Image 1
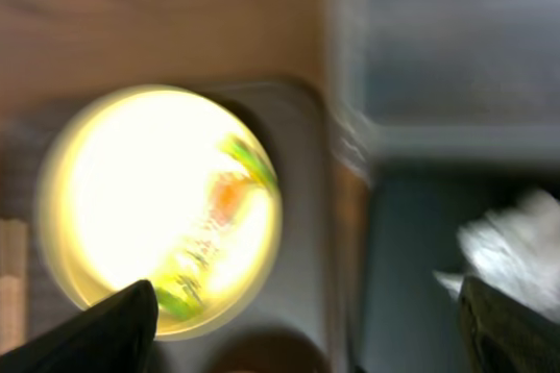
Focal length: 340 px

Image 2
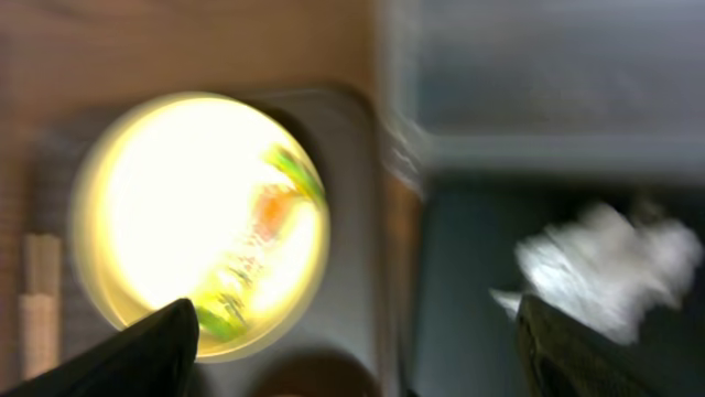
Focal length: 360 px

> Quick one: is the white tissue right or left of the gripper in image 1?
right
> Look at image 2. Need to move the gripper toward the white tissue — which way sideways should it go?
right
